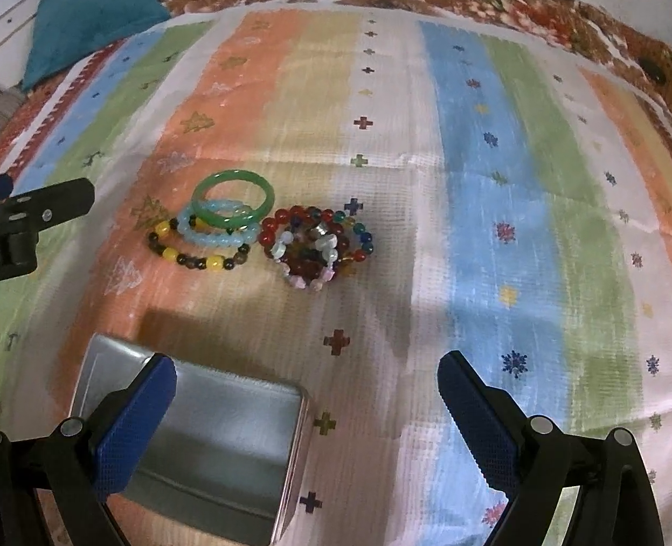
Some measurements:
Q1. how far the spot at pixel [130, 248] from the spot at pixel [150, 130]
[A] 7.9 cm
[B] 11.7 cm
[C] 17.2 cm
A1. [C] 17.2 cm

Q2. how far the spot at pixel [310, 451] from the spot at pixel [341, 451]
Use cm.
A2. 2.1 cm.

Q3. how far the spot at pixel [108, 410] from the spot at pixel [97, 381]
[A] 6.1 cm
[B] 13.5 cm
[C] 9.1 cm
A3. [B] 13.5 cm

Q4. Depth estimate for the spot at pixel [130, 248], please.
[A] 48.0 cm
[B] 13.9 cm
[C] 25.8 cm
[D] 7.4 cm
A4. [C] 25.8 cm

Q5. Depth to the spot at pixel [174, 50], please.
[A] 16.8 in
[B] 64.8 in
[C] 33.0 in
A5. [A] 16.8 in

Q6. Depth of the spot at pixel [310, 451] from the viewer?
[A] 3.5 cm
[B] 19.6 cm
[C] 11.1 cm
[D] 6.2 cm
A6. [B] 19.6 cm

